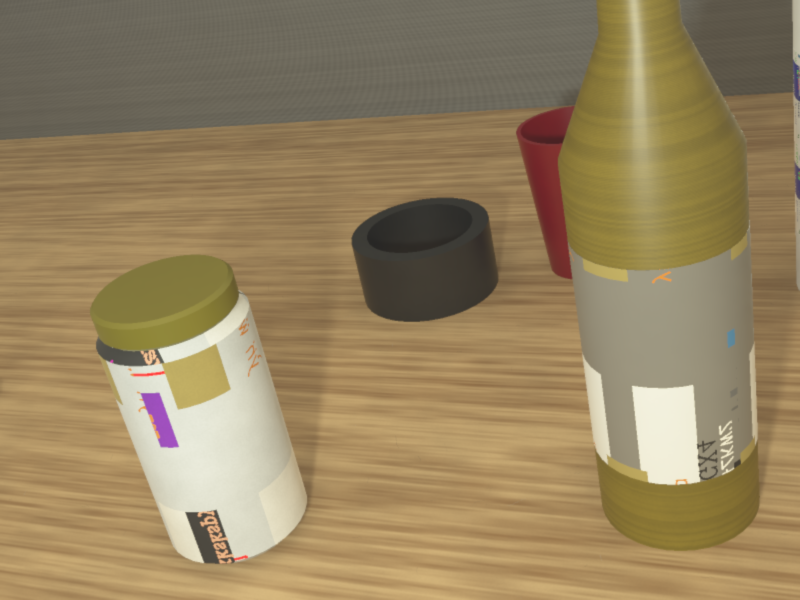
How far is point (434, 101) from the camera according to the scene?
108.9cm

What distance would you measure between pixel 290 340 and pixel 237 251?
0.580ft

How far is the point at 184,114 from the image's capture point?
3.967ft

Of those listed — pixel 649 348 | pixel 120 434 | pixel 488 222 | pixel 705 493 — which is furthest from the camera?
pixel 488 222

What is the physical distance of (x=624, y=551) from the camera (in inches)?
19.56

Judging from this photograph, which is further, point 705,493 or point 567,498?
point 567,498

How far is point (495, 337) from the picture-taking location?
68.7 cm

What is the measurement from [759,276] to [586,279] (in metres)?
0.29

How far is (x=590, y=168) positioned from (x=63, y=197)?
80.2 cm

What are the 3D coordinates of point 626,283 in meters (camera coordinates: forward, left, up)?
(0.427, -0.092, 0.007)

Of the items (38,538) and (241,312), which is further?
(38,538)

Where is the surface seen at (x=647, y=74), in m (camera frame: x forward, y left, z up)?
(0.397, -0.094, 0.085)

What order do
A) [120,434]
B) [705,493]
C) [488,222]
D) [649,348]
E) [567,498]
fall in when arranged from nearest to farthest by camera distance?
[649,348] → [705,493] → [567,498] → [120,434] → [488,222]

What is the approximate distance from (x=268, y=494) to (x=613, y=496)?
170mm

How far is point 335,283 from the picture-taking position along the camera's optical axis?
2.622 feet

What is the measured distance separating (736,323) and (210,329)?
0.766ft

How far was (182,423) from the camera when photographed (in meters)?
0.49

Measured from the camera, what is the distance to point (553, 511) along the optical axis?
20.88 inches

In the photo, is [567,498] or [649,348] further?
[567,498]

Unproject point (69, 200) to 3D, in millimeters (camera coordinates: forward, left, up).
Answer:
(1080, 340, 102)

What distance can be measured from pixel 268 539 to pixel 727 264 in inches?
10.49

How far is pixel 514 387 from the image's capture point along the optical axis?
24.90 inches

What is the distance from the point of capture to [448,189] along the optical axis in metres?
0.92
